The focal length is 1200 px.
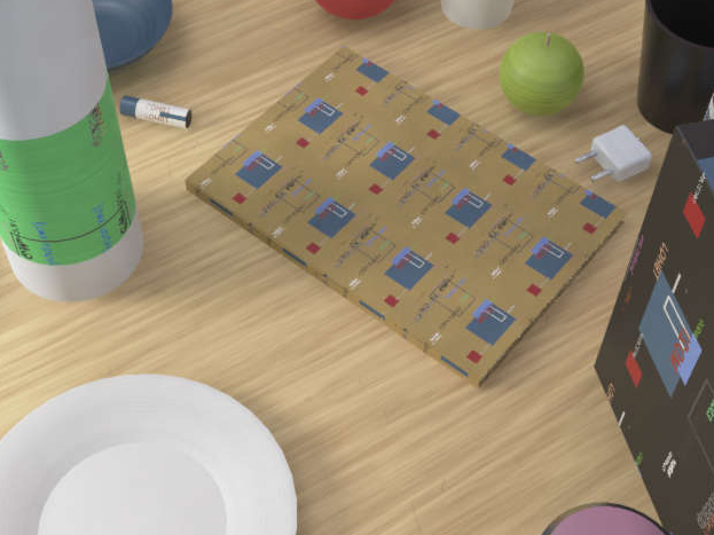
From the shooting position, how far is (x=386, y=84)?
879 mm

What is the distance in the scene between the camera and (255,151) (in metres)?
0.839

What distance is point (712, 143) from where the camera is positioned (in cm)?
56.5

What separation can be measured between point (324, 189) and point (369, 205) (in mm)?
33

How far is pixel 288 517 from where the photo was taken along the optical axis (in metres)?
0.674

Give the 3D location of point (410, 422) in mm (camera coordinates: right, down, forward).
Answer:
(33, 94, 727)

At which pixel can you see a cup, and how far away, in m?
(700, 18), 0.865 m

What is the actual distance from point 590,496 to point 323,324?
19.8cm

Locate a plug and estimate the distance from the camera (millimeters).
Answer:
(618, 155), 834 millimeters

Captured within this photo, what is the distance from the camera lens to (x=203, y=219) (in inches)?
32.16

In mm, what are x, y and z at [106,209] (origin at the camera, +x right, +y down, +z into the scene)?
(-151, -35, 724)

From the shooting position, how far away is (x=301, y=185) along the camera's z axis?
32.35 inches

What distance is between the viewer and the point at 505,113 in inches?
34.57

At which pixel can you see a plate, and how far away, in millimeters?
(130, 514), 685 millimeters

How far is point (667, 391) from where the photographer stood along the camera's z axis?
643 millimetres
